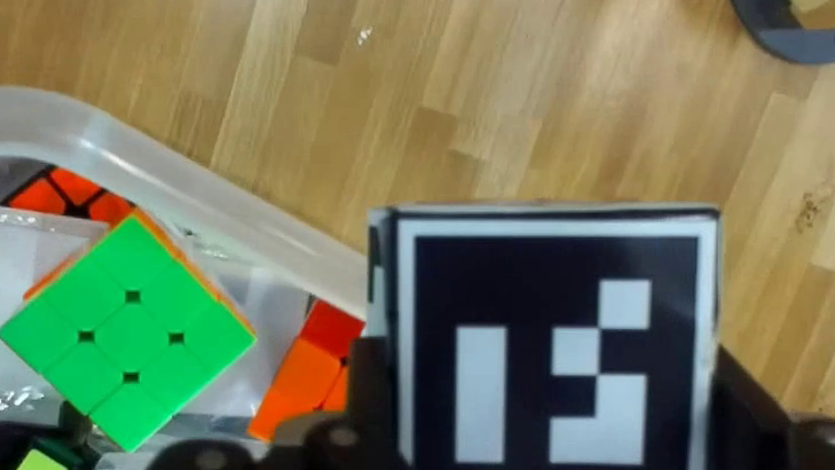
In the camera image, which way does the gripper travel when it goes straight from the black-and-white cube near <550, 298> over to the mini cube near <127, 330>: right or left?
Answer: Left
If a portrait-mode effect kept the foreground crisp and blurred the background, which of the mini cube near <127, 330> or the black-and-white cube near <550, 298> would end up blurrier?
Answer: The mini cube
Is the mini cube near <127, 330>'s pixel column index in the image higher than the black-and-white cube near <550, 298>'s?
Answer: No
